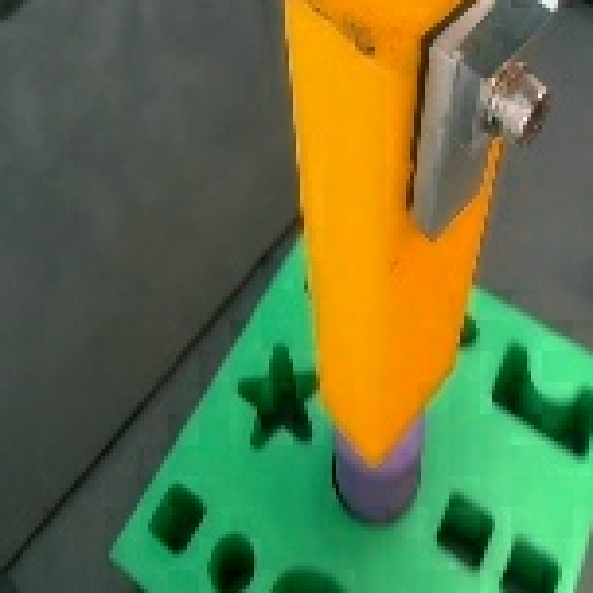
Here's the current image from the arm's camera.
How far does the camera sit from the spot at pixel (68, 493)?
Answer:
approx. 42.9cm
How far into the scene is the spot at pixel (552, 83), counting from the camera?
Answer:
approx. 55.9cm
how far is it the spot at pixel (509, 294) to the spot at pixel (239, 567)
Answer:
approx. 24.9cm
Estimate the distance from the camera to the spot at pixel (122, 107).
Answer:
approx. 43.6cm
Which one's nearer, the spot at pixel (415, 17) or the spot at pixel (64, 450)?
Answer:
the spot at pixel (415, 17)
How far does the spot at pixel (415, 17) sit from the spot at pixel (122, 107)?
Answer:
approx. 34.7cm
